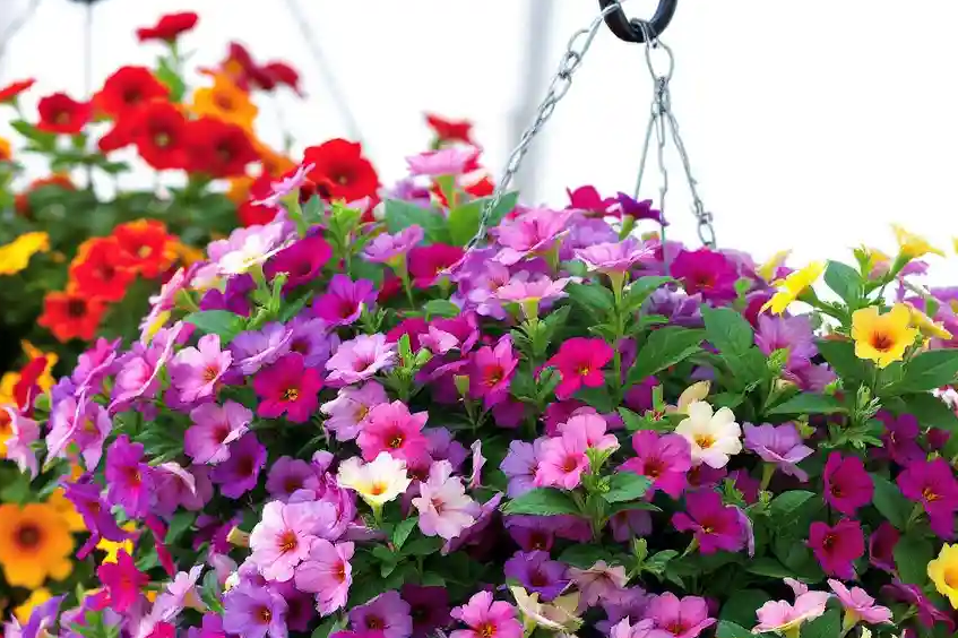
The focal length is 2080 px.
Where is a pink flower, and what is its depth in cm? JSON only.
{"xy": [488, 635], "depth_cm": 69.8}
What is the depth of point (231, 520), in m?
0.760
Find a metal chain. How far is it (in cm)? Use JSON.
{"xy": [542, 115], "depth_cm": 78.2}
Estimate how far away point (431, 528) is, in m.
0.700
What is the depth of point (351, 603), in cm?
71.2
